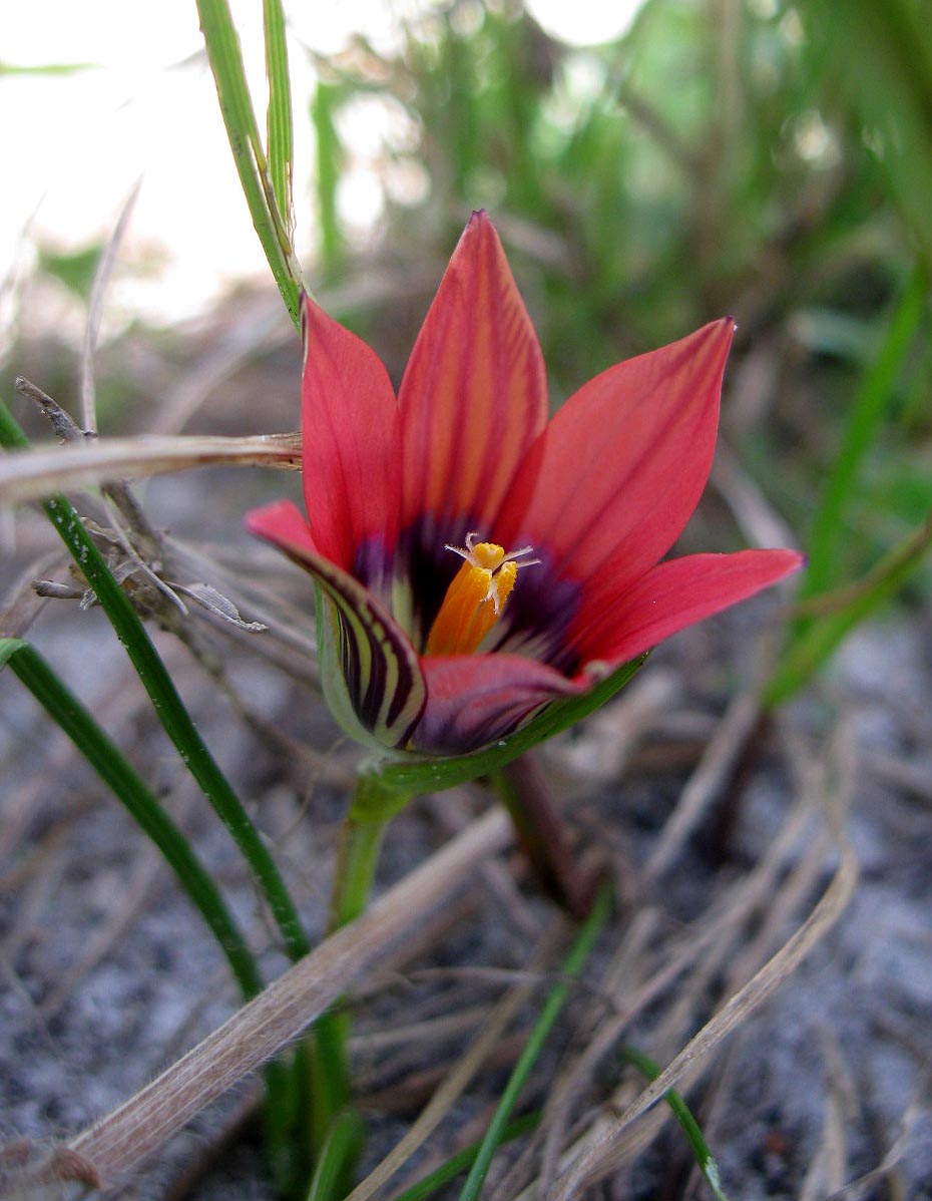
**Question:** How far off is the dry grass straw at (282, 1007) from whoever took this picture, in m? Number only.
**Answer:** 0.106

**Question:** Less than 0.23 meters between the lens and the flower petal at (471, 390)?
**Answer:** Yes.

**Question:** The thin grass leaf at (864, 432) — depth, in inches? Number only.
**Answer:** 5.7

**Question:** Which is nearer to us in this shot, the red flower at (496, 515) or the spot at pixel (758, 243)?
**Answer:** red flower at (496, 515)

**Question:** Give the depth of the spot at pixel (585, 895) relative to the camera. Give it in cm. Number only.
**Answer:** 13.8

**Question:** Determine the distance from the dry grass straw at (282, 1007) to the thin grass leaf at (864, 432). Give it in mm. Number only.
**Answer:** 76

